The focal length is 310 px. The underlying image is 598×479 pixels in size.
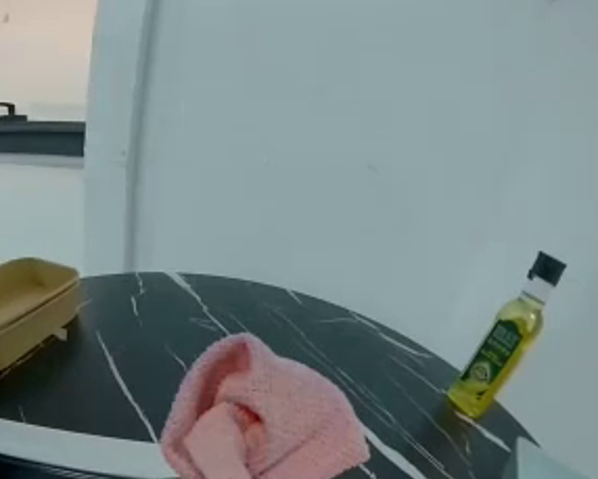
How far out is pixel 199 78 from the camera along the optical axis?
2.172 ft

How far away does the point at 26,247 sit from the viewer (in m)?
0.879

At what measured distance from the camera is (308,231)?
77.8 centimetres

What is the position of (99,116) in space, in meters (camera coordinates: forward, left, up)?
(0.602, 0.408, 0.290)

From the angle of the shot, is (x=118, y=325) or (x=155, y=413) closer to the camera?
(x=155, y=413)

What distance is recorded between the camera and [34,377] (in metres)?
0.205

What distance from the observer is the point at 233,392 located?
0.308ft

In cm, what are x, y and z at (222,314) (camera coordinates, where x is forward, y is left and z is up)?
(40.9, 10.2, -10.0)

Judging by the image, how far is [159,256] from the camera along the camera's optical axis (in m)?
0.739

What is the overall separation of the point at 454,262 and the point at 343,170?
1.271ft

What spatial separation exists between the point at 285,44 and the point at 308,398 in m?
0.745

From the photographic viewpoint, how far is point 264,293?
508 millimetres

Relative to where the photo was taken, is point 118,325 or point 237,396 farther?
point 118,325

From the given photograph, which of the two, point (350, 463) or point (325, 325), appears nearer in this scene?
point (350, 463)

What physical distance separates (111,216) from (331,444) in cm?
72.7

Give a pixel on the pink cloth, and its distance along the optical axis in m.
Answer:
(256, 406), 0.093 m

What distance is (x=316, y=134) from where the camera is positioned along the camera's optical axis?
73.0 centimetres

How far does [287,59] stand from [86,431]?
752 mm
